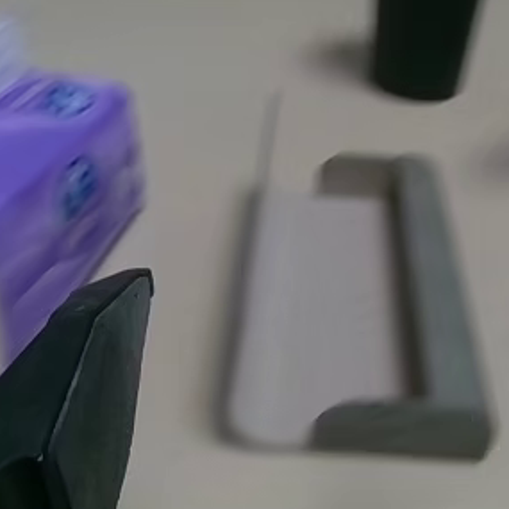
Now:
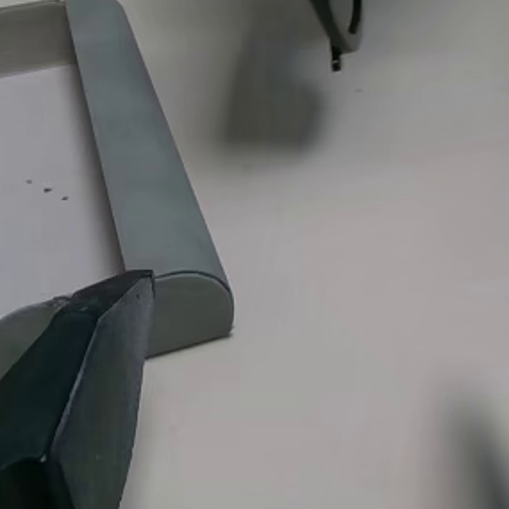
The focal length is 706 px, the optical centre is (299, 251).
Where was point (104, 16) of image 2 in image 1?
[430, 180]
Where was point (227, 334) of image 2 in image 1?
[485, 456]
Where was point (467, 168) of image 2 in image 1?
out of view
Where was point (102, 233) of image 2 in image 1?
[396, 349]
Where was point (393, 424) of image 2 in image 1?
out of view
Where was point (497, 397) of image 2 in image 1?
out of view
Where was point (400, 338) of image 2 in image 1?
out of view
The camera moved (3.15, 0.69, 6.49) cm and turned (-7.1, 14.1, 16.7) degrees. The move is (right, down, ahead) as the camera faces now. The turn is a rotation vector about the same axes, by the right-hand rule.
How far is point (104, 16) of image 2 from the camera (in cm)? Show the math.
In image 1: (430, 180)
Lens distortion: small
Corrected for the turn = (430, 180) rotated by (7.1, -14.1, -16.7) degrees = (219, 82)
Disparity in x = 219 - 104 = 115 px
Pixels from centre = 219 - 299 = -80 px
Depth = (focal length × move right - pixels from centre × move ahead) / disparity = (706 × 3.15 - (-80) × 6.49) / 115 = (2223.9 - (-519.2)) / 115 = 2743.1 / 115 = 23.9 cm
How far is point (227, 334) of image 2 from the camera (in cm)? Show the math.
In image 1: (485, 456)
Lens distortion: small
Corrected for the turn = (485, 456) rotated by (7.1, -14.1, -16.7) degrees = (342, 325)
Disparity in x = 342 - 227 = 115 px
Pixels from centre = 342 - 299 = 43 px
Depth = (focal length × move right - pixels from centre × move ahead) / disparity = (706 × 3.15 - 43 × 6.49) / 115 = (2223.9 - 279.07) / 115 = 1944.83 / 115 = 16.9 cm
